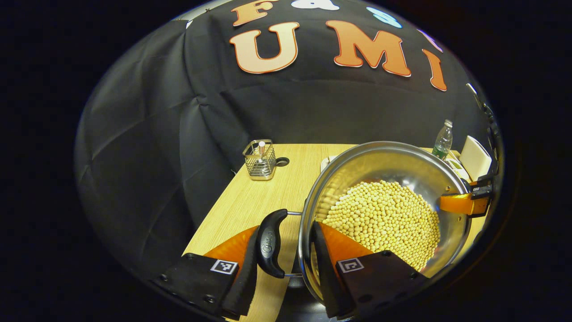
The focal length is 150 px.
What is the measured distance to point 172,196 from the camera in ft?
1.592

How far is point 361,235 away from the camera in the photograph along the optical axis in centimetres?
14.0

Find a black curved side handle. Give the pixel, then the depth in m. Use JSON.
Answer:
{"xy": [269, 243], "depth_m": 0.101}

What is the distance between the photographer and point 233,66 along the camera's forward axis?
443 millimetres

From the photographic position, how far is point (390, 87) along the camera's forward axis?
374 millimetres

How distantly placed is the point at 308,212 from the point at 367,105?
549 millimetres

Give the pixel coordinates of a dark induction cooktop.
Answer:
(297,282)

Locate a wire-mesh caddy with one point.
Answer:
(261, 160)

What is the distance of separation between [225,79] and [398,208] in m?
0.737

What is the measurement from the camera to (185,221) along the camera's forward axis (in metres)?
0.547

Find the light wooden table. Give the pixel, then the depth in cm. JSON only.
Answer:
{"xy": [250, 201], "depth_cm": 35.3}

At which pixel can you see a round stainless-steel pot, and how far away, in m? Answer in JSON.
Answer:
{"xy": [393, 163], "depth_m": 0.188}

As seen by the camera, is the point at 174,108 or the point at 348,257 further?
the point at 174,108

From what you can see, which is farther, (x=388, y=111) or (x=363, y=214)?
(x=388, y=111)

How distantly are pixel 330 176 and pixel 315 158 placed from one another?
1.079ft

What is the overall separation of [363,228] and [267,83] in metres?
0.595

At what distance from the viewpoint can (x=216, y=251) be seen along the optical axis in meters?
0.076

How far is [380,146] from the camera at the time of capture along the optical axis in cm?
17.6

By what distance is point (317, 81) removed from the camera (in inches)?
17.41

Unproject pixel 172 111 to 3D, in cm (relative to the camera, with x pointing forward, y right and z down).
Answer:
(42.5, -47.6, -25.1)

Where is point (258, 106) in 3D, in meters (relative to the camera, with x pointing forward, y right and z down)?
(0.563, -0.117, -0.282)
